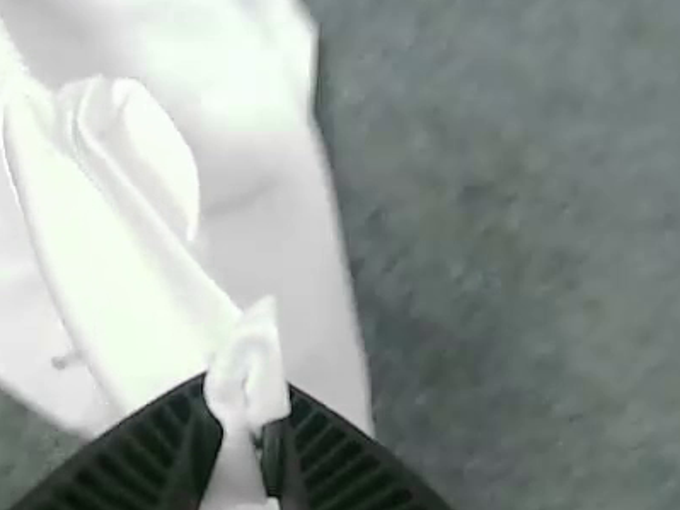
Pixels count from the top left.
Looking through the camera, the spot at 517,173 is about 13 inches away.
The spot at 662,338 lies at a distance from the spot at 525,261 of about 3 inches.
The spot at 662,338 appears at a camera distance of 14 inches.
